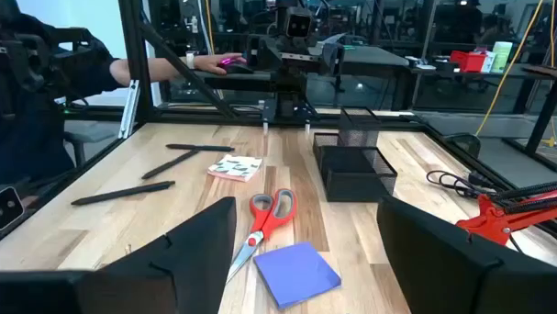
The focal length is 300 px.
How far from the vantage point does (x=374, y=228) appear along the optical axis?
16.21 inches

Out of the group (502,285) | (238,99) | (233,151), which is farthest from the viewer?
(238,99)

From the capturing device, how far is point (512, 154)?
284.2 cm

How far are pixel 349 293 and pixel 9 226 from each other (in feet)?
1.382

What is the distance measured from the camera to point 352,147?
545mm

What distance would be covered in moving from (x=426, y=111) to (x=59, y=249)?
149.37 inches

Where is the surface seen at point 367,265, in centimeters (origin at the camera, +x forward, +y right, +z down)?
(34.8, 10.5, 12.8)

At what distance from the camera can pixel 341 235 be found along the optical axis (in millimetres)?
395

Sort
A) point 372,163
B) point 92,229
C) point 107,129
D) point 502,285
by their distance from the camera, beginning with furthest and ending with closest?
1. point 107,129
2. point 372,163
3. point 92,229
4. point 502,285

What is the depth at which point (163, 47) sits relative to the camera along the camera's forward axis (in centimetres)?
69.7

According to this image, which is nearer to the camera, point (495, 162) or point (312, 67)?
point (312, 67)

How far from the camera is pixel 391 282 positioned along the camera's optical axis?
0.326 meters

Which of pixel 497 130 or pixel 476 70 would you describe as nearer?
pixel 476 70

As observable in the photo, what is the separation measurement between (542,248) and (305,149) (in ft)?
1.369

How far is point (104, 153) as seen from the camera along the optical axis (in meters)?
0.587

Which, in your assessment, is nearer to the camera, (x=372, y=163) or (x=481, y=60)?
(x=372, y=163)

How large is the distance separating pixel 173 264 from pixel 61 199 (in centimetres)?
48.9

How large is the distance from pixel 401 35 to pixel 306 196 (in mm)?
3486

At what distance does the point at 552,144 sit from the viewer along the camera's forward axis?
303.0 centimetres

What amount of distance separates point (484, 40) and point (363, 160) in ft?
12.246

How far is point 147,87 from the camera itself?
28.65 inches

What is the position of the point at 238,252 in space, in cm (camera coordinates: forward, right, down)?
(35.9, -4.8, 11.6)

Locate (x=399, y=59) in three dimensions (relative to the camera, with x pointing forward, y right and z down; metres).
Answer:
(1.091, 0.451, -0.363)
